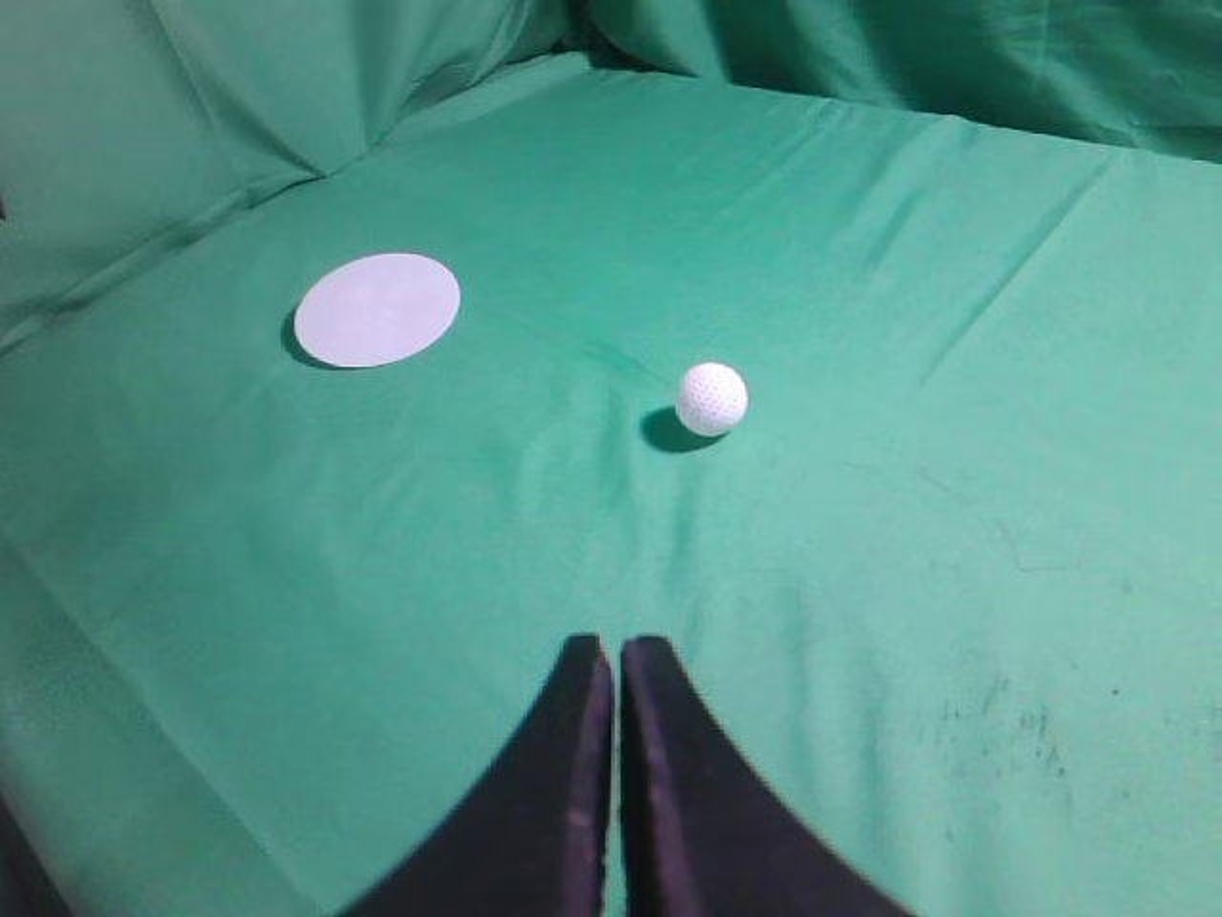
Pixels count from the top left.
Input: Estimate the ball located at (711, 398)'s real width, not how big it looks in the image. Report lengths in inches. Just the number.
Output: 1.5
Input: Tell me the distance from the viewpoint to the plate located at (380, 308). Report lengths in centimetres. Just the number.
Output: 68.9
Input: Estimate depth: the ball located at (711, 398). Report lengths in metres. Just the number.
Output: 0.511
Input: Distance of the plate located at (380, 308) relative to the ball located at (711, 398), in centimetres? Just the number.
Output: 29.5
